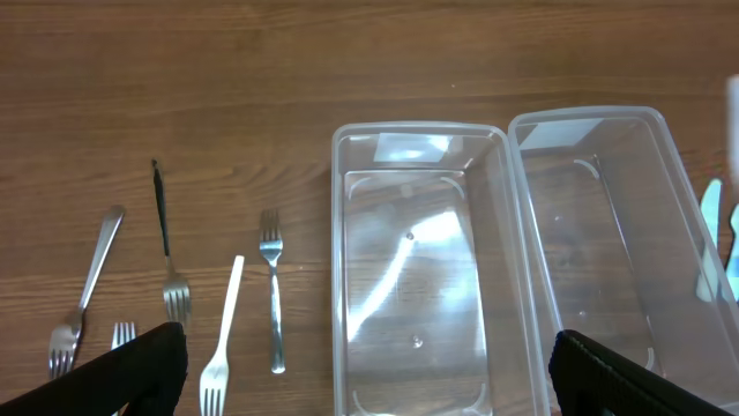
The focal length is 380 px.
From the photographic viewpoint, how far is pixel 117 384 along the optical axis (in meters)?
0.070

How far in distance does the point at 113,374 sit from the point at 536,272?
0.374 metres

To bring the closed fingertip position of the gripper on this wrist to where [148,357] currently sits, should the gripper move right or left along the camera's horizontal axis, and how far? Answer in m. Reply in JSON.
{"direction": "left", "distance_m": 0.046}

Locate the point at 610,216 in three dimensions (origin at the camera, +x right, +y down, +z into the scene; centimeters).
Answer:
(31.2, 1.0, 48.5)

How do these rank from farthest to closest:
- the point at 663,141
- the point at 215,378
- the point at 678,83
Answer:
the point at 678,83
the point at 663,141
the point at 215,378

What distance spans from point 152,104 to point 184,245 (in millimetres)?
194

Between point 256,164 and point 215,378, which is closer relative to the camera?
point 215,378

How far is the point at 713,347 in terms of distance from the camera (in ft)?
1.253

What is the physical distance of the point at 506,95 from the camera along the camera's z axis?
529mm

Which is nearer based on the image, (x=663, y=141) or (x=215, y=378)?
(x=215, y=378)

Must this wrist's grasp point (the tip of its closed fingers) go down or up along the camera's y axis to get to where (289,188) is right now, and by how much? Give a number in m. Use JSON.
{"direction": "up", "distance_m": 0.058}

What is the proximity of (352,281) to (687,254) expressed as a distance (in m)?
0.365

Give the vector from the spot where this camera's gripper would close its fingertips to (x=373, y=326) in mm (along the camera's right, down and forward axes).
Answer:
(3, 98, 327)

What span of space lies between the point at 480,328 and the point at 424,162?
20.8cm

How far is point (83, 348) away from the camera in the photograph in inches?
15.35

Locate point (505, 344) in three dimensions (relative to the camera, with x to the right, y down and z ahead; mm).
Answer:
(154, 156, 430)

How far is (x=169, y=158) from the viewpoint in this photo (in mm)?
459

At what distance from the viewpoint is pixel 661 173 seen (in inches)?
16.53

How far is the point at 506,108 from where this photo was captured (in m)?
0.522

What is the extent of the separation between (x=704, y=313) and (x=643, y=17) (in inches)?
18.65

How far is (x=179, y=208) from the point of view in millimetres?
442

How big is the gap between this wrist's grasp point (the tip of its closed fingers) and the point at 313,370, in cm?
34.5

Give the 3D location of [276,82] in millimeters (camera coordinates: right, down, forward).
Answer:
(-127, -170, 503)

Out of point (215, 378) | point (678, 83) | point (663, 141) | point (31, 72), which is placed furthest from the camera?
point (678, 83)

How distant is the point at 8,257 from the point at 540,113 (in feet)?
1.987

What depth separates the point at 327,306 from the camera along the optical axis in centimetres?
42.4

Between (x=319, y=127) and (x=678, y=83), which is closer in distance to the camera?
(x=319, y=127)
